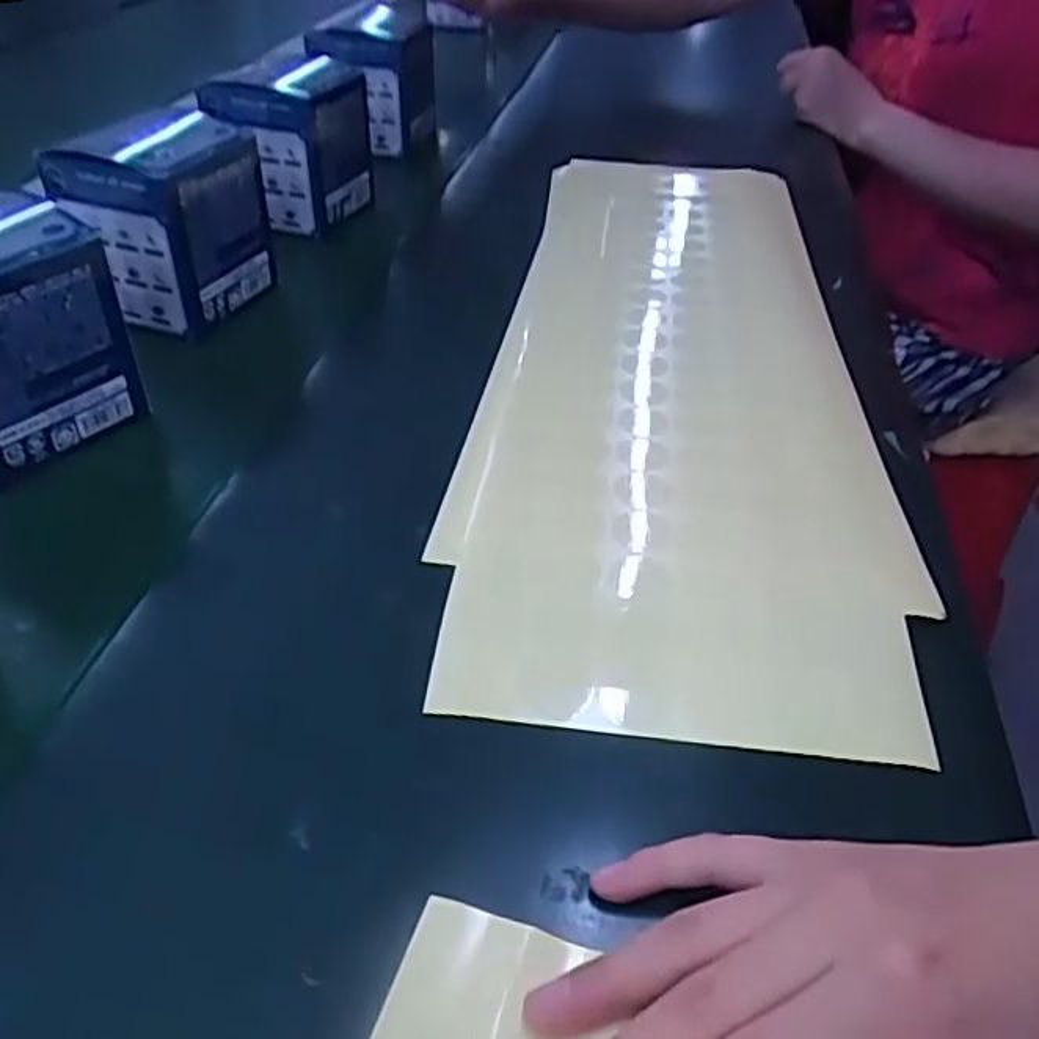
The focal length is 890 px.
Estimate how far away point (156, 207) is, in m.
0.450
